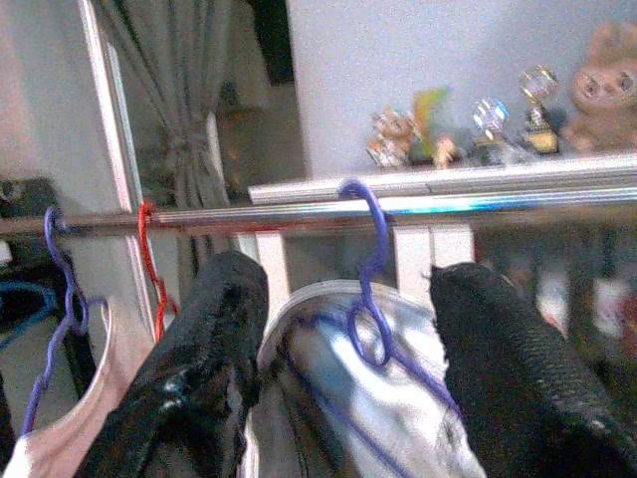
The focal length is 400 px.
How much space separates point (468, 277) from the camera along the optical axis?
0.283 ft

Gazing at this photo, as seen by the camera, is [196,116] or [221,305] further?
[196,116]

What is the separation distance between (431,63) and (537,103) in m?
0.231

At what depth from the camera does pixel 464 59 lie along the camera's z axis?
33.26 inches

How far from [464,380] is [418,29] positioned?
932 millimetres

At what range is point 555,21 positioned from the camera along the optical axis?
798mm

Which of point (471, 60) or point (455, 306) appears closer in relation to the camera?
point (455, 306)

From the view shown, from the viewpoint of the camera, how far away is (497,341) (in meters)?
0.070

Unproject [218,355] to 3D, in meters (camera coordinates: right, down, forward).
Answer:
(-0.016, 0.019, 0.064)

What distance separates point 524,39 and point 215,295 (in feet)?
3.106

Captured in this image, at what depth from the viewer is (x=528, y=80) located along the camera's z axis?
81.3 cm

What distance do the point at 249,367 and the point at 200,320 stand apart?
0.55 inches

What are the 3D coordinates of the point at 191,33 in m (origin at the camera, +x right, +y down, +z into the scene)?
(-0.350, -0.552, 1.105)

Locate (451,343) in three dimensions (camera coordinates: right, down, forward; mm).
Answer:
(29, 24, 87)

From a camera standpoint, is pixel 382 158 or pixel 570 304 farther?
pixel 382 158

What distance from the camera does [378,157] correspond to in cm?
94.9

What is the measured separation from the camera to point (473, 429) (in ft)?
0.240

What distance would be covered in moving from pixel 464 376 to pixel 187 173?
3.950 feet

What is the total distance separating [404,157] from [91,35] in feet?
2.860

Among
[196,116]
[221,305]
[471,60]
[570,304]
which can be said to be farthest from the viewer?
[196,116]

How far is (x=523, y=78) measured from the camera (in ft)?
2.671

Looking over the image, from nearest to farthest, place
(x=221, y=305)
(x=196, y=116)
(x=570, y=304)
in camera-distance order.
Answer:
1. (x=221, y=305)
2. (x=570, y=304)
3. (x=196, y=116)

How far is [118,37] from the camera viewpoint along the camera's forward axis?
42.24 inches
